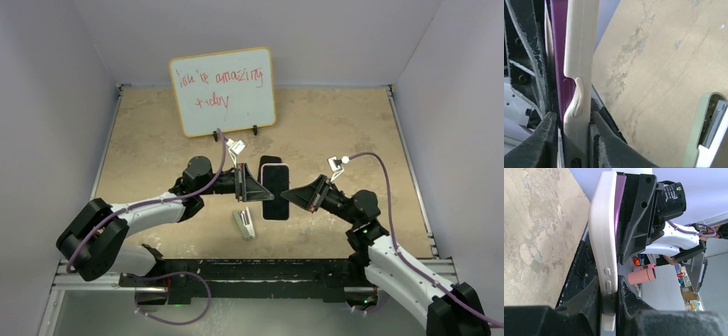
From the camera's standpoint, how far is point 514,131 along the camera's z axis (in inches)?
33.48

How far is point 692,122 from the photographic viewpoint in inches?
14.90

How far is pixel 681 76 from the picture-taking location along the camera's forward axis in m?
0.43

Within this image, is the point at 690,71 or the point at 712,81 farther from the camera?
the point at 690,71

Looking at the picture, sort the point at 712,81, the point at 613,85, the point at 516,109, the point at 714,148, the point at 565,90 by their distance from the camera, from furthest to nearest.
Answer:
1. the point at 613,85
2. the point at 516,109
3. the point at 712,81
4. the point at 714,148
5. the point at 565,90

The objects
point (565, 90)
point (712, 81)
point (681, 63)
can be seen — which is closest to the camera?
point (565, 90)

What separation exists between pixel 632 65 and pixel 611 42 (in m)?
0.16

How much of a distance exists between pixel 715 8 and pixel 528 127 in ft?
1.19

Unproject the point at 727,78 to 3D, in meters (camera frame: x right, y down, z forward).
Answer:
(0.129, -0.006, 0.356)

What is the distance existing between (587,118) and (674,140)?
295 mm

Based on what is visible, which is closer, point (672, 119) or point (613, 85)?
point (672, 119)

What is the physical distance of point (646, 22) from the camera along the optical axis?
583mm

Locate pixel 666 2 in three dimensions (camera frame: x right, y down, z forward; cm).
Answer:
(9.1, -14.9, 54.2)

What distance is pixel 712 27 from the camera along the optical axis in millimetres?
410

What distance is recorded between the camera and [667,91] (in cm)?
44.6

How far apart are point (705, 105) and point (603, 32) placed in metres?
0.52

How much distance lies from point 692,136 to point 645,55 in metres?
0.24

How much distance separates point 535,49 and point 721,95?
23.0 centimetres

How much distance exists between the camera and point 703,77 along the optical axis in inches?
15.43

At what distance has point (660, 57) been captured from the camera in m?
0.50

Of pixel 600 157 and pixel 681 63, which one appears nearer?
pixel 600 157

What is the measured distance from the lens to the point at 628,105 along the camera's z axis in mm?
530

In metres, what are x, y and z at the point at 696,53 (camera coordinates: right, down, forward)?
(0.110, -0.042, 0.419)
